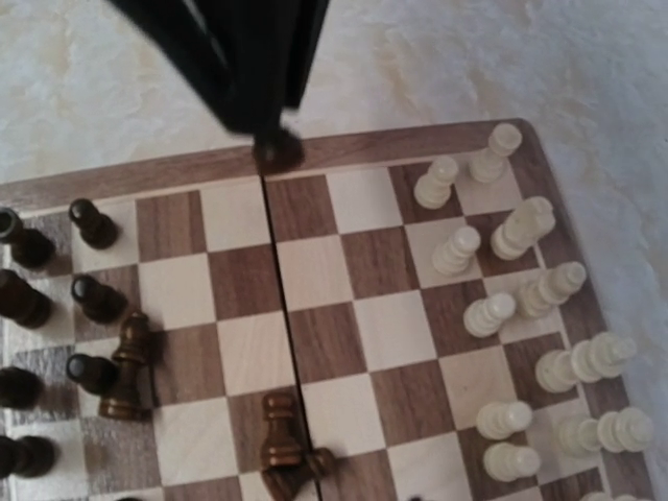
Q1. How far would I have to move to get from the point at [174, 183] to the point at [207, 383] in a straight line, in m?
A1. Close to 0.091 m.

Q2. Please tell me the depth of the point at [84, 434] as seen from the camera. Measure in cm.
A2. About 19.3 cm.

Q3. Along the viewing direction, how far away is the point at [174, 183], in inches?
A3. About 9.3 in from the camera.

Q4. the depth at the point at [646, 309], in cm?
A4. I'd say 26.1 cm.

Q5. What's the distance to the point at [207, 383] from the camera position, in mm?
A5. 205 mm or so.

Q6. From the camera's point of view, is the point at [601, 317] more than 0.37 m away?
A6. No.

